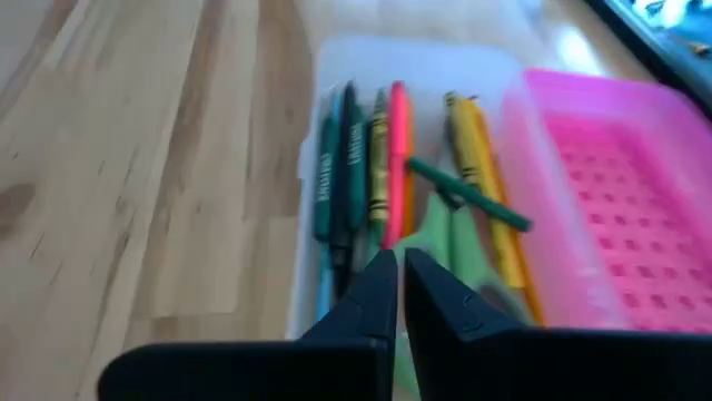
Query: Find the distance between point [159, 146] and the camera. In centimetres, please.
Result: 21.0
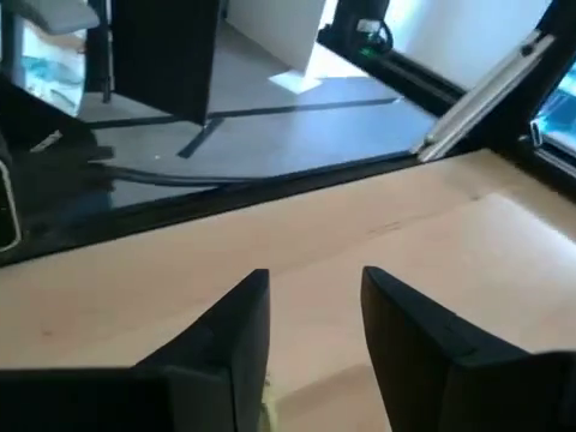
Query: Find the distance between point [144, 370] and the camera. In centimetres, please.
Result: 3.6
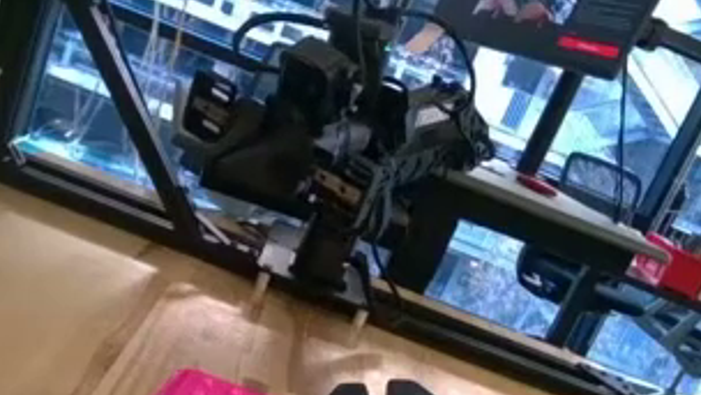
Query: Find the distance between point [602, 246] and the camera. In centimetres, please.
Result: 116.5
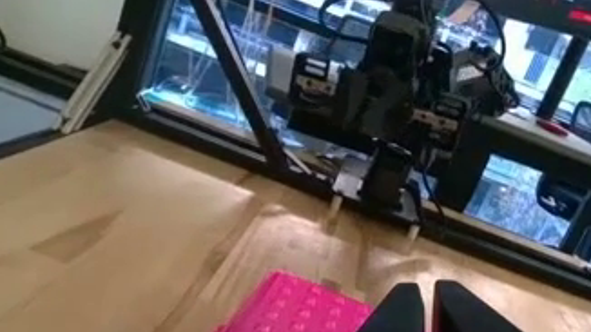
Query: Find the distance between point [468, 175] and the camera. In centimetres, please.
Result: 106.6
